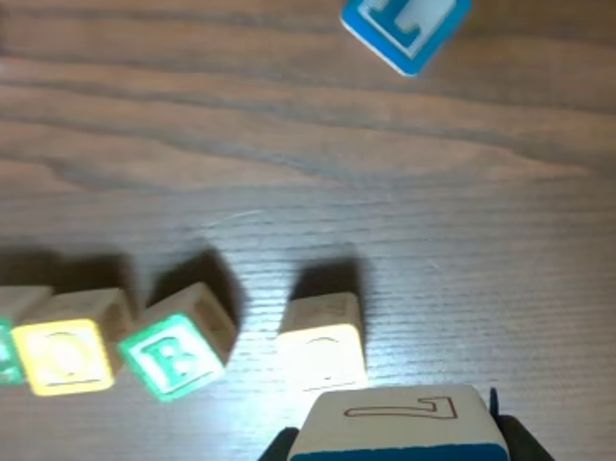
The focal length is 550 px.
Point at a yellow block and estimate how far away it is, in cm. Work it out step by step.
Position in the image: (60, 346)
Edge pixels: (23, 362), (107, 352)
Size in pixels = √((107 − 23)² + (362 − 352)²) = 85 px
True size ≈ 3.2 cm
Distance from the camera = focal length × true size ÷ size in pixels = 550 × 3.2 ÷ 85 = 20.7 cm
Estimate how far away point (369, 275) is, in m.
0.229
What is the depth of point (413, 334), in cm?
24.0
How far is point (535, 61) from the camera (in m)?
0.204
